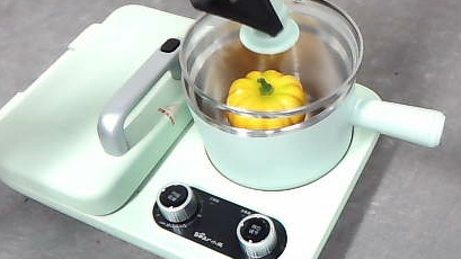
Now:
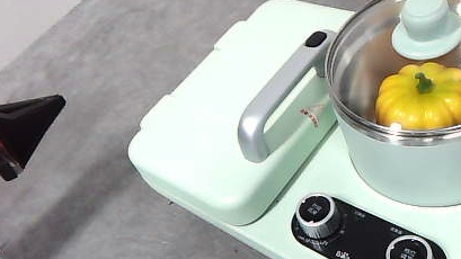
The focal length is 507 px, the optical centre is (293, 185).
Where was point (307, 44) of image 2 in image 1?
[162, 49]
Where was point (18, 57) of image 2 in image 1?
out of view
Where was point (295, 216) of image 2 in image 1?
[156, 204]
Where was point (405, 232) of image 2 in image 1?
[252, 212]
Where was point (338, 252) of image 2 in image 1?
[196, 233]
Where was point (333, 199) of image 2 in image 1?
[190, 188]
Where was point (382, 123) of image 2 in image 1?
[232, 119]
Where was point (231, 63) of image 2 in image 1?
[88, 63]
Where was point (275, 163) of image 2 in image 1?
[135, 157]
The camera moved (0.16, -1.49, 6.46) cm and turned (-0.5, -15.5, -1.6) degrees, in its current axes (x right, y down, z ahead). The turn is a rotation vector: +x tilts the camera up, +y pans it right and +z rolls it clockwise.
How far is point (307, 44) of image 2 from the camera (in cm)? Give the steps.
Same point in image 1: (162, 49)
Lens distortion: small
With the camera's turn undone = (162, 49) rotated by (0.5, 15.5, 1.6) degrees = (306, 47)
Parallax in y = 47 − 44 = 3 px, too small to triangulate
Estimated depth ≈ 44.8 cm
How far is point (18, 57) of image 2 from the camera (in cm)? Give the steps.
Same point in image 1: out of view, so can't triangulate
Estimated depth ≈ 83.8 cm
